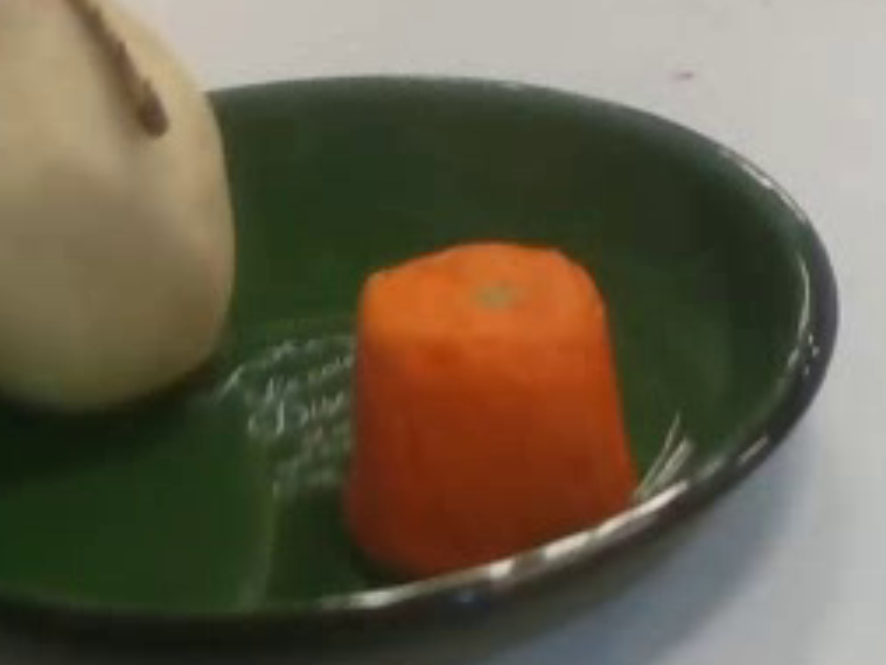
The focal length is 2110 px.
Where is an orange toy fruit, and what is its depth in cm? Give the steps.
Location: (485, 404)
Edge pixels: (356, 426), (614, 380)
Size in the image = sqrt((614 - 356)^2 + (426 - 380)^2) = 262 px
Actual size ≈ 5.0 cm
Depth = focal length * actual size / size in the image = 2110 * 5.0 / 262 = 40.3 cm
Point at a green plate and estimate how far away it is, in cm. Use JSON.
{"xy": [159, 523], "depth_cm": 43.5}
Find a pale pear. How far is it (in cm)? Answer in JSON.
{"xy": [64, 155], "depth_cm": 42.5}
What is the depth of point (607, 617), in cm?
40.3
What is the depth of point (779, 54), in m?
0.612
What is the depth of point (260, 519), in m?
0.434
